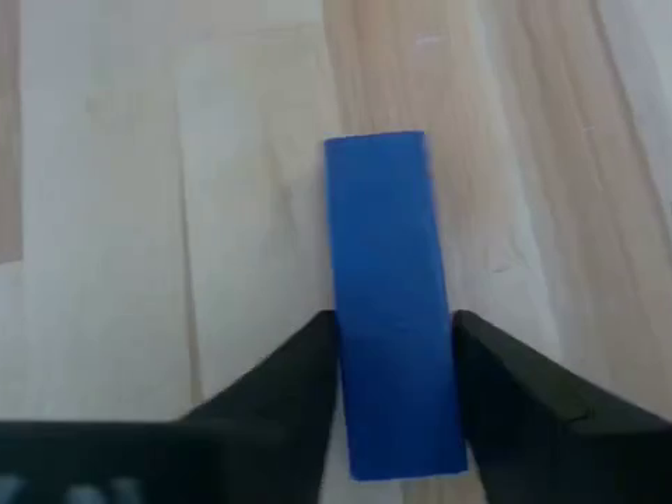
If I'm looking through this camera, how far away is the dark blue oblong block at pixel [387, 240]?
96 millimeters
If I'm looking through this camera, how far away is the point at [506, 27]?
113 millimeters
If I'm looking through this camera, how far away is the point at [451, 326]?
99 millimeters
If I'm looking through this camera, how far away is the point at [14, 245]?
112 millimeters
If I'm looking through this camera, how far away is the point at [59, 95]?
119 millimeters
